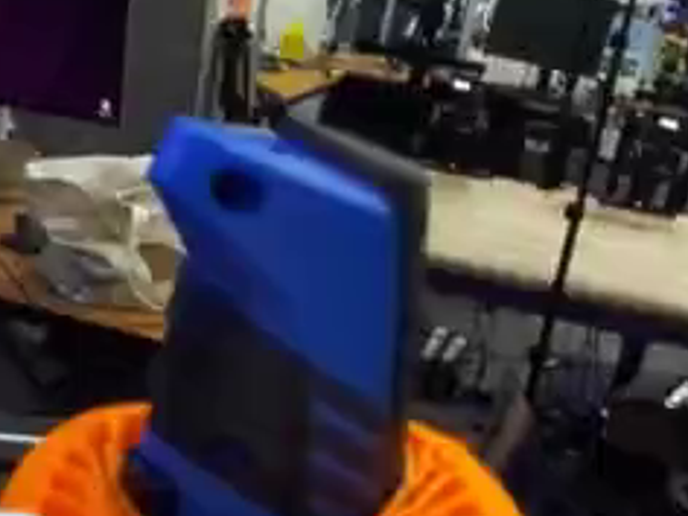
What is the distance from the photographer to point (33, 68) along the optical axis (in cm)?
183.0

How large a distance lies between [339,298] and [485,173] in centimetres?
278.6

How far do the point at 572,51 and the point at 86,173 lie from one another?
3311mm

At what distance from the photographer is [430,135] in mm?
2821

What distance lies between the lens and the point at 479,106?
280.9 centimetres

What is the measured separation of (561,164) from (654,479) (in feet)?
3.85

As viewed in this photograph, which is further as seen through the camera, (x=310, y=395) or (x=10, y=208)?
(x=10, y=208)

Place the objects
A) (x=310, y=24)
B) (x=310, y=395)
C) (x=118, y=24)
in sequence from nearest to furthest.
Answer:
1. (x=310, y=395)
2. (x=118, y=24)
3. (x=310, y=24)

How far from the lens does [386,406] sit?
0.469 ft

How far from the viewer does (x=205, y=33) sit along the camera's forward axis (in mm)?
2947

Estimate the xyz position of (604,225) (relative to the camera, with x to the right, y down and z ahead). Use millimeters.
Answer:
(590, -69, 2520)

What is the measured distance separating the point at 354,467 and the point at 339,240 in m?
0.03

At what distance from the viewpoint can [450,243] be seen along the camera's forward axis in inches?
84.48

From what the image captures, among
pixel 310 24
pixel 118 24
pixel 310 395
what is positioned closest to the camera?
pixel 310 395

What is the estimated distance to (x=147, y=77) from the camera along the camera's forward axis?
300.9 centimetres

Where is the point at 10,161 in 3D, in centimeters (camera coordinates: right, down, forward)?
(-58.2, -16.8, 183.4)

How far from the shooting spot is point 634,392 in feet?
8.72

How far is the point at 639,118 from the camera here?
275.5 cm

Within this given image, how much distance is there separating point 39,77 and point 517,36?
301.9cm

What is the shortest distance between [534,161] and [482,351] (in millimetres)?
830

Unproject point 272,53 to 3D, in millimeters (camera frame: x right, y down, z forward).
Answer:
(-290, -804, 4297)

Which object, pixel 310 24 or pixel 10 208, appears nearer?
pixel 10 208

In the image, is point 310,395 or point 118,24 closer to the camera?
point 310,395
